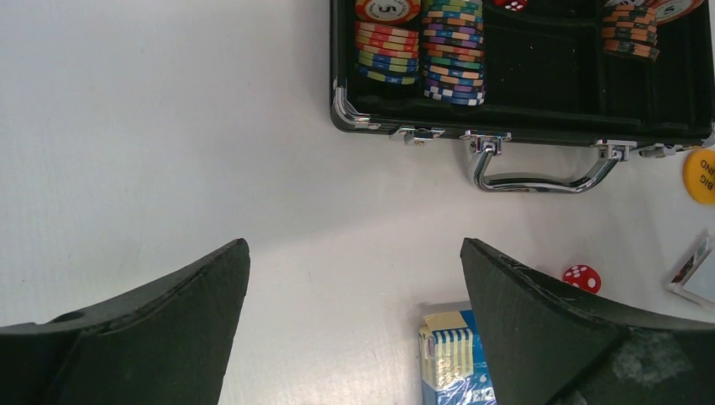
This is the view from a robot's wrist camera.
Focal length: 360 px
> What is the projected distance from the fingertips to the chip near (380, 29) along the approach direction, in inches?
approx. 5.0 inches
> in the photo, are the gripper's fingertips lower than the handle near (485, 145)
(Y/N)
Y
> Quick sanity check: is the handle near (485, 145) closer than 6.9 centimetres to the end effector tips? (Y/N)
N
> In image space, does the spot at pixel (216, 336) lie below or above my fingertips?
below
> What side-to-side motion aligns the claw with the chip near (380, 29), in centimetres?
1.4 centimetres right
